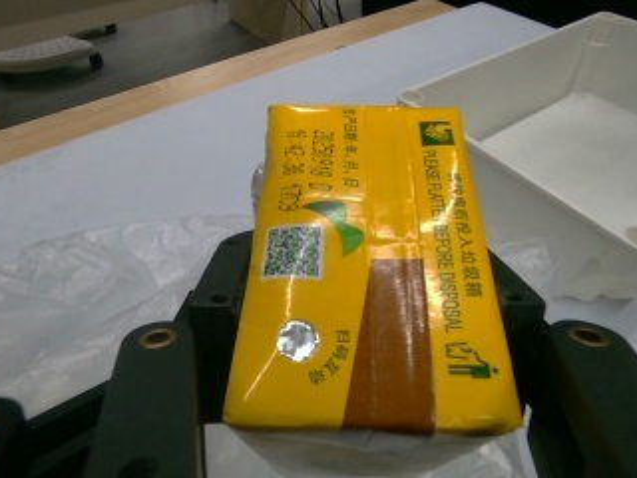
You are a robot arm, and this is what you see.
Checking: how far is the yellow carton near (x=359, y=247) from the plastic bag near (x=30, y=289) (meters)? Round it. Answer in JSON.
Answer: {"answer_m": 0.27}
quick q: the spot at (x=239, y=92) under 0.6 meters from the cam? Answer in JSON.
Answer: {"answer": true}
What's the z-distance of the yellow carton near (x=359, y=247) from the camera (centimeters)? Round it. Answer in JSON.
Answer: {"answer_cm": 8}
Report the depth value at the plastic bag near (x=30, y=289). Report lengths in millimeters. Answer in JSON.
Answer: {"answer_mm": 271}
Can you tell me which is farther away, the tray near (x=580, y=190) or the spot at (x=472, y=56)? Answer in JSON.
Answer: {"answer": "spot at (x=472, y=56)"}
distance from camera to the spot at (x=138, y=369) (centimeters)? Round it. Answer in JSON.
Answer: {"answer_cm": 6}
